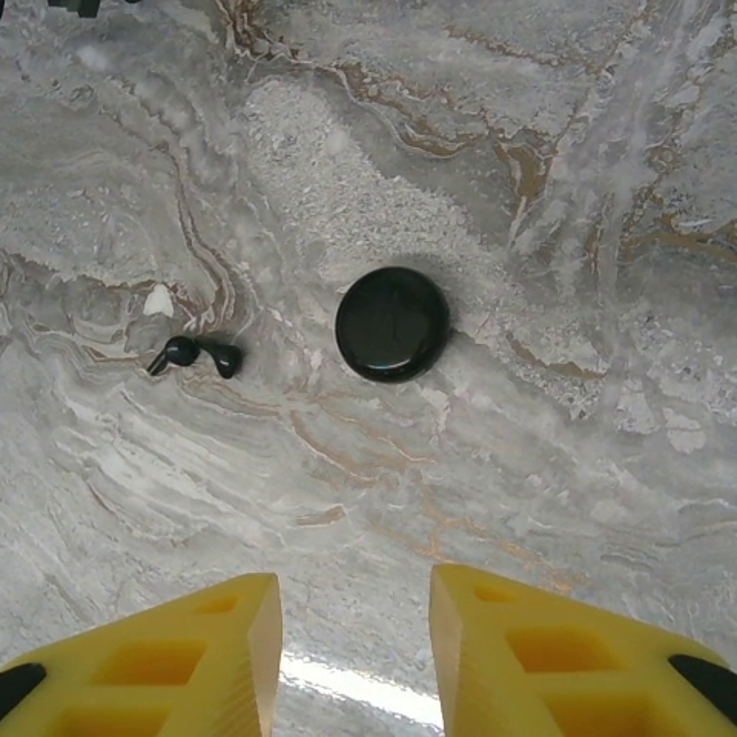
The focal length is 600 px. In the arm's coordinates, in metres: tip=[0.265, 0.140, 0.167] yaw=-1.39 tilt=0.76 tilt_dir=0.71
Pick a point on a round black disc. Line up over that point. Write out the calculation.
Round black disc: pixel (392, 324)
Spot straight below the gripper: (529, 529)
Gap right in the image ≈ -0.045 m
Gap up in the image ≈ 0.081 m
Image right, in the arm's axes = (cos(yaw), sin(yaw)) = (cos(-1.39), sin(-1.39)) = (0.180, -0.984)
Image up, in the arm's axes = (-sin(yaw), cos(yaw)) = (0.984, 0.180)
Move = gap right × image right + gap up × image up = -0.045 × (0.180, -0.984) + 0.081 × (0.984, 0.180) = (0.072, 0.059) m
New position = tip + move = (0.265, 0.140) + (0.072, 0.059) = (0.337, 0.199) m
Length of the move = √(0.072² + 0.059²) = 0.093 m
Already lined up (within 0.02 m)? 0.093 ≥ 0.02, so no
